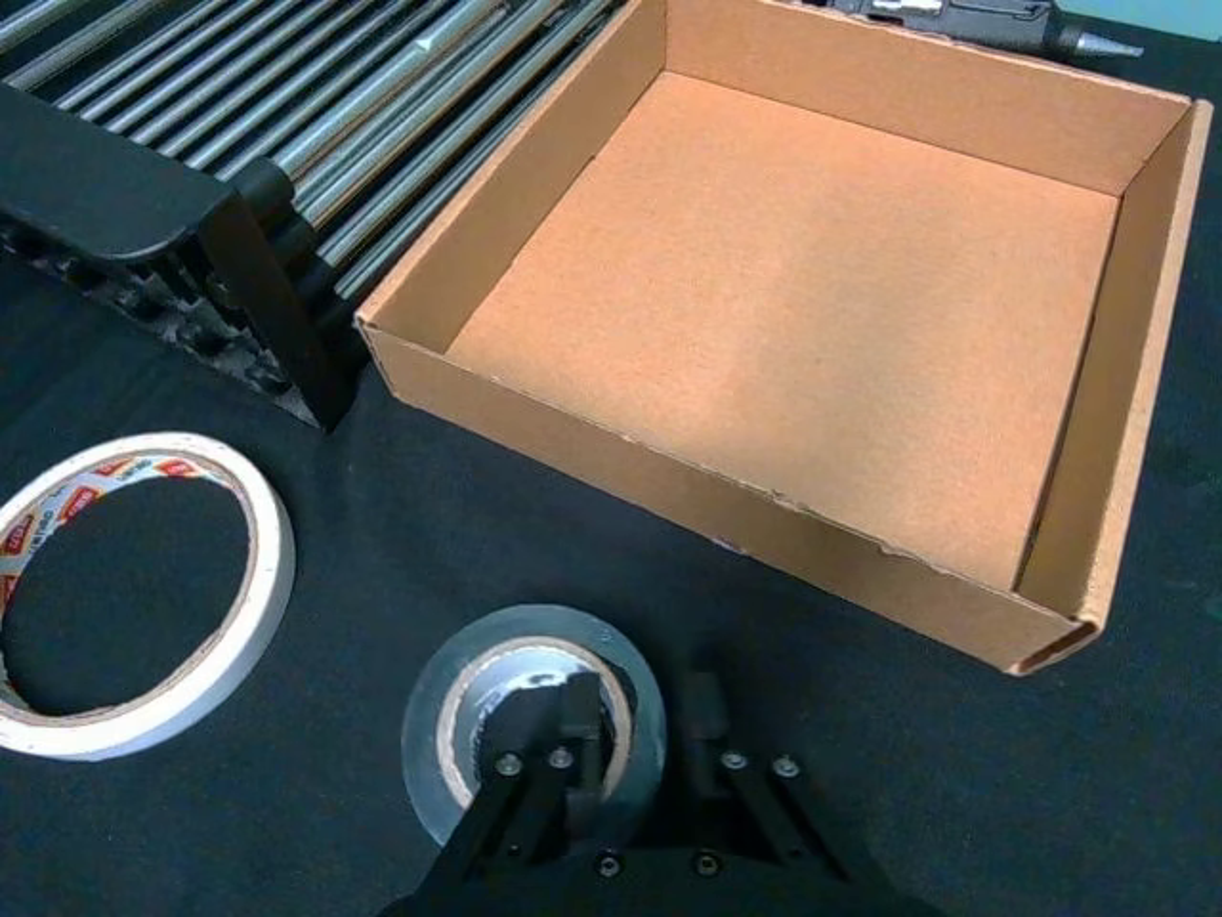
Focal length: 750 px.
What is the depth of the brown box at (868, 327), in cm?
20.5
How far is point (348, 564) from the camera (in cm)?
21.5
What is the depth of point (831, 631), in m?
0.20
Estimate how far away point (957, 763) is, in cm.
18.2
